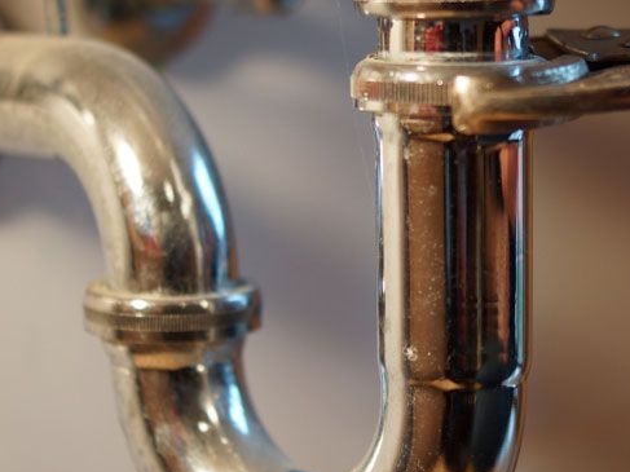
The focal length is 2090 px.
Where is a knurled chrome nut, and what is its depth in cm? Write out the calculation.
Pixel: (171, 321)
Endpoints: (86, 323), (259, 320)
Apparent size = √((259 − 86)² + (323 − 320)²) = 173 px
Physical size ≈ 4.2 cm
Distance = focal length × physical size / apparent size = 2090 × 4.2 / 173 = 50.7 cm
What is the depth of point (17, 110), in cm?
53.1
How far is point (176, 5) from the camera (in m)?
0.617
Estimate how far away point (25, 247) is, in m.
0.612
